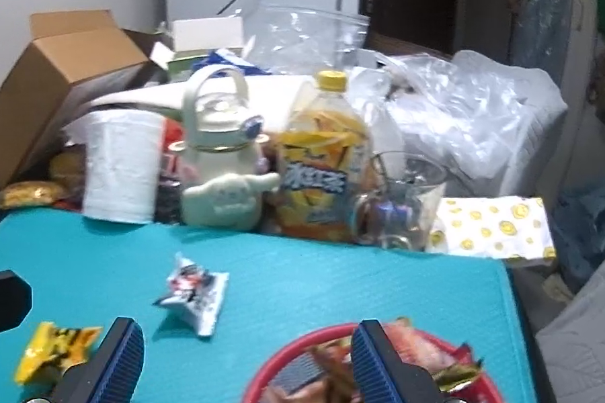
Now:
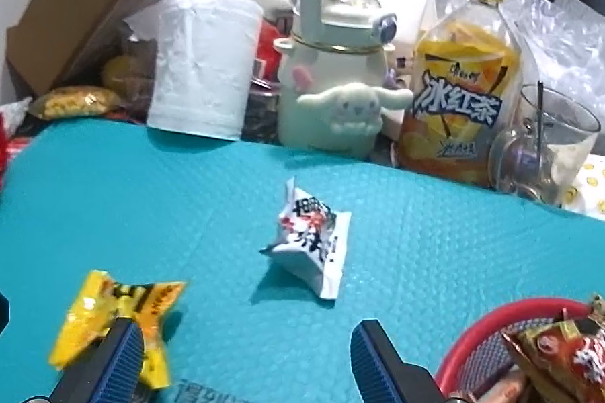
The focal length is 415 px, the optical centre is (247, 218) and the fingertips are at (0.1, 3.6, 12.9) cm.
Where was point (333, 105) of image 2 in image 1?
[212, 193]
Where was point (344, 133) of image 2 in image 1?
[225, 213]
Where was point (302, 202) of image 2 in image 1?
[186, 268]
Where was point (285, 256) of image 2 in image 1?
[172, 307]
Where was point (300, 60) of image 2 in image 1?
[188, 159]
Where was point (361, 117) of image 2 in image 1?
[236, 200]
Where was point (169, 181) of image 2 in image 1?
[96, 256]
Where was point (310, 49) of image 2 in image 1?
[194, 150]
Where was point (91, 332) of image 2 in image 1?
[40, 361]
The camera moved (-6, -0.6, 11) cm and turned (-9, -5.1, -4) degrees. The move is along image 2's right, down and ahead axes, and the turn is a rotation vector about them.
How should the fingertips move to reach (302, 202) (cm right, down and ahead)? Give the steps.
In image 1: (186, 268)
Lens distortion: small
Corrected for the turn = (186, 268) rotated by (9, 5.1, 4) degrees = (223, 199)
Parallax in x = 223 - 302 = -79 px
Pixels from centre = 223 - 247 = -24 px
Depth = (focal length × move right - pixels from centre × move ahead) / parallax = (415 × (-6) - (-24) × 11) / (-79) = (-2490 - (-264)) / (-79) = -2226 / (-79) = 28.2 cm
Right of the camera = (x - centre x) × depth / focal length = (302 - 247) × 28.2 / 415 = 3.7 cm
Down from the camera = (y - centre y) × depth / focal length = (202 - 218) × 28.2 / 415 = -1.1 cm
From the fingertips = (right, down, depth) - fingertips = (3.7, -1.1, 28.2) - (0.1, 3.6, 12.9) = (3.6, -4.7, 15.3) cm
Between the fingers? no
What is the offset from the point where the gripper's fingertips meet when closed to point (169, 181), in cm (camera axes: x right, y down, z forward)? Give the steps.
In image 1: (96, 256)
Lens distortion: too large to triangulate
Estimated depth ≈ 33.4 cm
Right of the camera = (x - centre x) × depth / focal length = (169 - 247) × 33.4 / 415 = -6.3 cm
Down from the camera = (y - centre y) × depth / focal length = (181 - 218) × 33.4 / 415 = -3.0 cm
From the fingertips = (right, down, depth) - fingertips = (-6.3, -3.0, 33.4) - (0.1, 3.6, 12.9) = (-6.4, -6.6, 20.5) cm
Between the fingers? no
